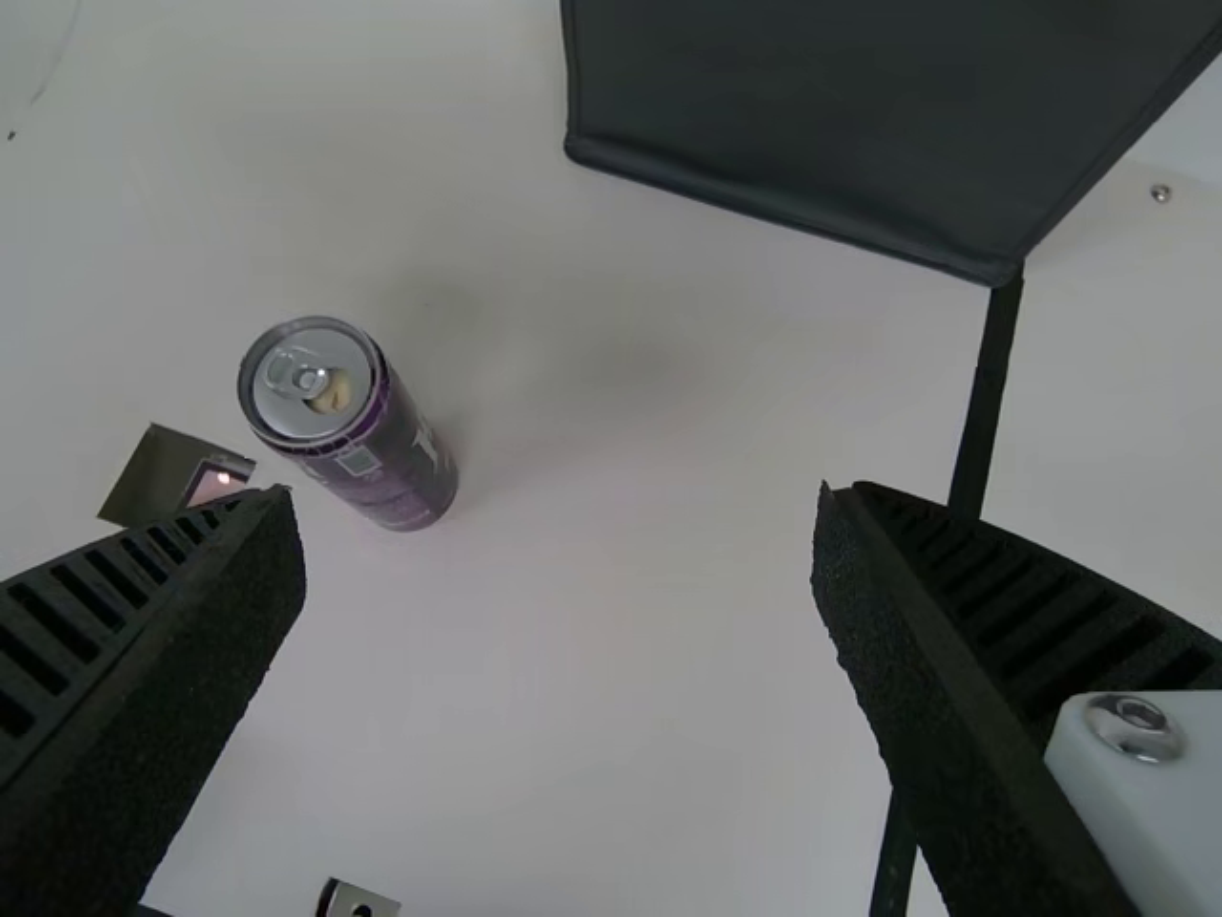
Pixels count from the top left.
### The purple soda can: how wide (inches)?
2.1

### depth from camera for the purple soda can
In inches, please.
11.1

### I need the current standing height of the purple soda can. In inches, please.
6.0

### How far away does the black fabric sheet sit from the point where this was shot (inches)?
15.2

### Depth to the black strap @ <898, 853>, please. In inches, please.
14.8

